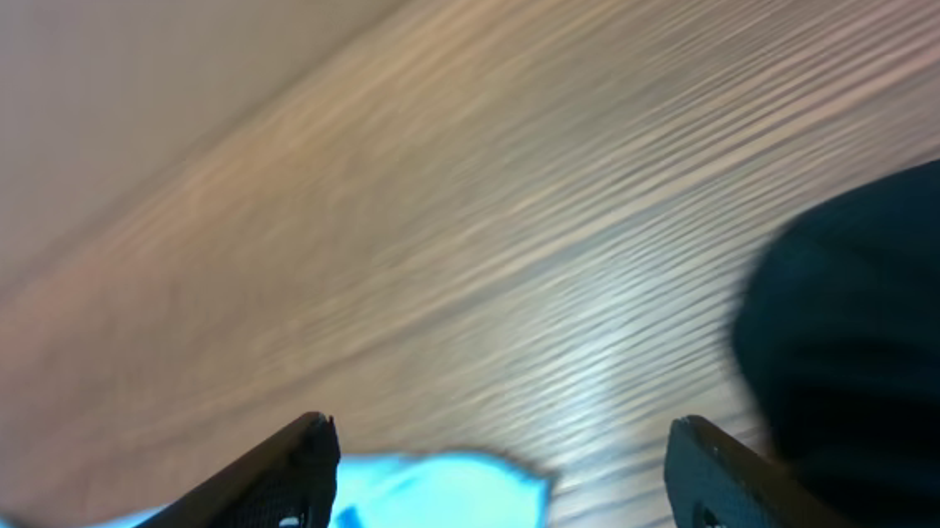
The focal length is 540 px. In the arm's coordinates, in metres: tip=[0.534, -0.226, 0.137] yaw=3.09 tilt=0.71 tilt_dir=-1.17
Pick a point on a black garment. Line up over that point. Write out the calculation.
Black garment: pixel (887, 324)
Where the gripper would land: (620, 391)
Error right in the picture ≈ 0.096 m
Error up in the picture ≈ 0.026 m
Picture right, in the arm's axes = (cos(yaw), sin(yaw)) = (cos(3.09), sin(3.09)) = (-0.999, 0.052)
Picture up, in the arm's axes = (-sin(yaw), cos(yaw)) = (-0.052, -0.999)
Move = error right × picture right + error up × picture up = 0.096 × (-0.999, 0.052) + 0.026 × (-0.052, -0.999) = (-0.097, -0.021) m
Goal = tip + move = (0.534, -0.226) + (-0.097, -0.021) = (0.437, -0.247) m
Length of the move = √((-0.097)² + (-0.021)²) = 0.099 m
Lined up already (within 0.02 m)? 0.099 ≥ 0.02, so no
